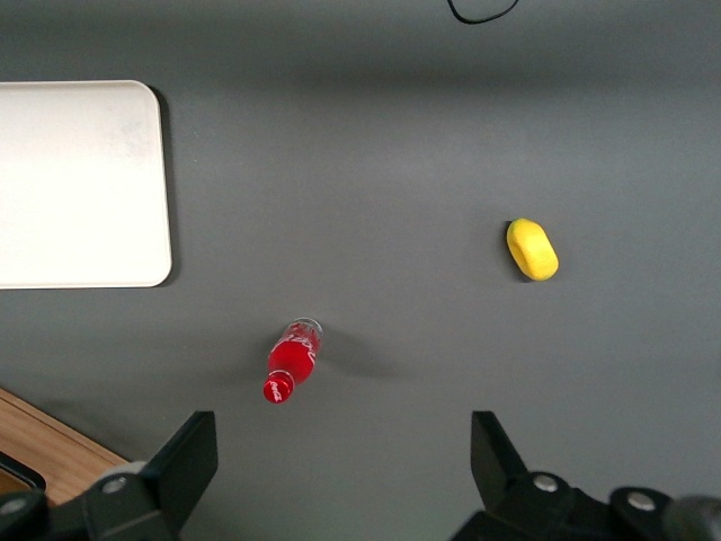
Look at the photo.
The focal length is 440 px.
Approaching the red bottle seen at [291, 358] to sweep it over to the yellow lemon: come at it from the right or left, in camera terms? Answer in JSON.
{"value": "left"}
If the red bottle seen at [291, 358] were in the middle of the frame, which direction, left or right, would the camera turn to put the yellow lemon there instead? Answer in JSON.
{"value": "right"}
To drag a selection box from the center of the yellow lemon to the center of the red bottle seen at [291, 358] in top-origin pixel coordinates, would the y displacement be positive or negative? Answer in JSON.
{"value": "positive"}
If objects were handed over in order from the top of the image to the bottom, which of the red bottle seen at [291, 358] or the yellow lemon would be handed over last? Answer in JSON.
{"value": "the red bottle"}
